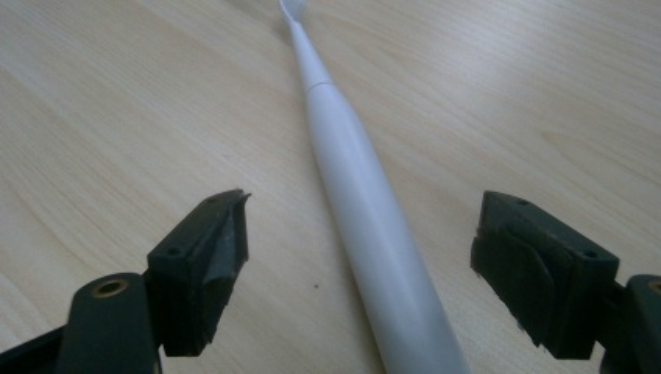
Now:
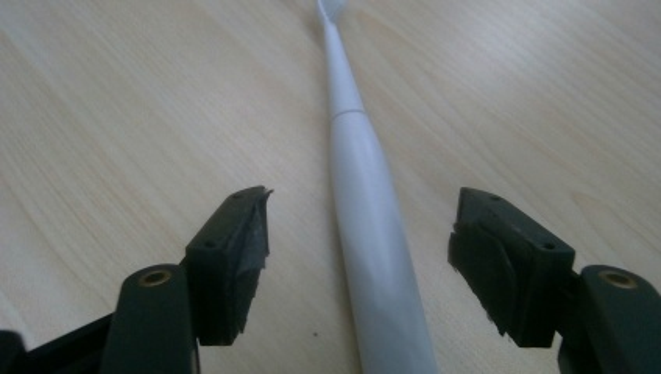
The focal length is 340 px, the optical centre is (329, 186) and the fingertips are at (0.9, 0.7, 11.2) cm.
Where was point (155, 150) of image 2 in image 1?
[149, 147]
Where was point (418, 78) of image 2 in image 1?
[392, 64]
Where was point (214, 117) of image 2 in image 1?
[200, 113]
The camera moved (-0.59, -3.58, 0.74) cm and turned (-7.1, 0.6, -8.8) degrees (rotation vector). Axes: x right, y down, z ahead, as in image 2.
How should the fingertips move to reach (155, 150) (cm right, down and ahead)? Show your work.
In image 1: (149, 147)
Lens distortion: small
Corrected for the turn = (149, 147) rotated by (7.1, -0.6, 8.8) degrees = (151, 75)
Disparity in y = 75 − 150 = -75 px
Pixels from centre = 75 − 186 = -111 px
Depth = (focal length × move down − pixels from centre × move ahead) ÷ disparity = (340 × (-3.58) − (-111) × 0.74) ÷ (-75) = (-1217.2 − (-82.14)) ÷ (-75) = -1135.06 ÷ (-75) = 15.1 cm
Right of the camera = (x − centre x) × depth ÷ focal length = (155 − 329) × 15.1 ÷ 340 = -7.7 cm
Down from the camera = (y − centre y) × depth ÷ focal length = (150 − 186) × 15.1 ÷ 340 = -1.6 cm
From the fingertips = (right, down, depth) − fingertips = (-7.7, -1.6, 15.1) − (0.9, 0.7, 11.2) = (-8.6, -2.3, 3.9) cm
Would closing now pinch that exact spot? no
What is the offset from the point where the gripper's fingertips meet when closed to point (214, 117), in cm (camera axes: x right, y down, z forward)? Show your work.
In image 1: (200, 113)
Lens distortion: small
Corrected for the turn = (200, 113) rotated by (7.1, -0.6, 8.8) degrees = (207, 47)
Disparity in y = 47 − 117 = -70 px
Pixels from centre = 47 − 186 = -139 px
Depth = (focal length × move down − pixels from centre × move ahead) ÷ disparity = (340 × (-3.58) − (-139) × 0.74) ÷ (-70) = (-1217.2 − (-102.86)) ÷ (-70) = -1114.34 ÷ (-70) = 15.9 cm
Right of the camera = (x − centre x) × depth ÷ focal length = (214 − 329) × 15.9 ÷ 340 = -5.4 cm
Down from the camera = (y − centre y) × depth ÷ focal length = (117 − 186) × 15.9 ÷ 340 = -3.2 cm
From the fingertips = (right, down, depth) − fingertips = (-5.4, -3.2, 15.9) − (0.9, 0.7, 11.2) = (-6.3, -3.9, 4.7) cm
Would closing now pinch that exact spot? no
